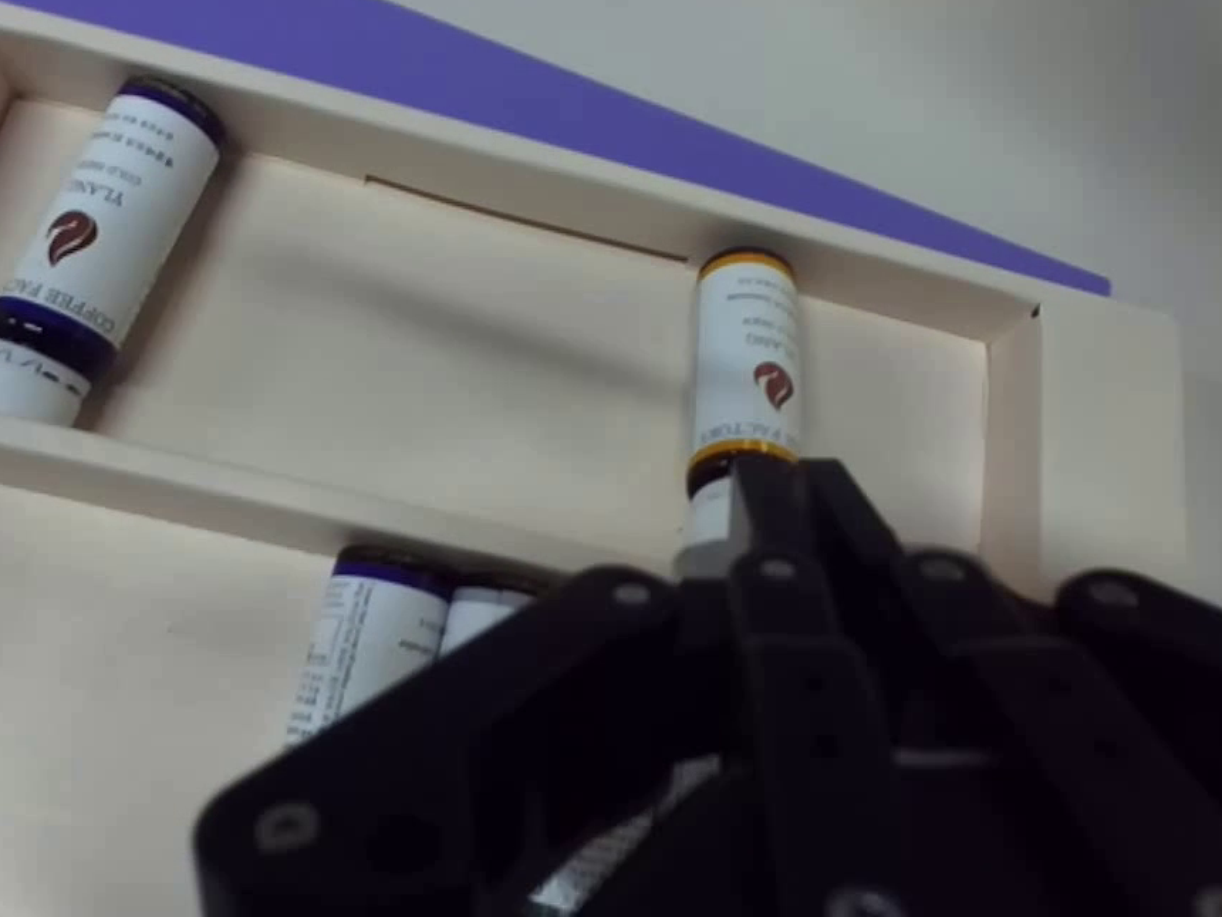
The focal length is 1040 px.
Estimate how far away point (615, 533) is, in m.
0.233
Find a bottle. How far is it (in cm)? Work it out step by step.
Location: (71, 296)
Edges: (6, 413), (188, 95)
Apparent size = √((188 − 6)² + (413 − 95)²) = 366 px
Actual size ≈ 7.6 cm
Distance from the camera = focal length × actual size / apparent size = 1040 × 7.6 / 366 = 21.6 cm
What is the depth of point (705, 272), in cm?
25.0
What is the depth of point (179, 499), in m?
0.203
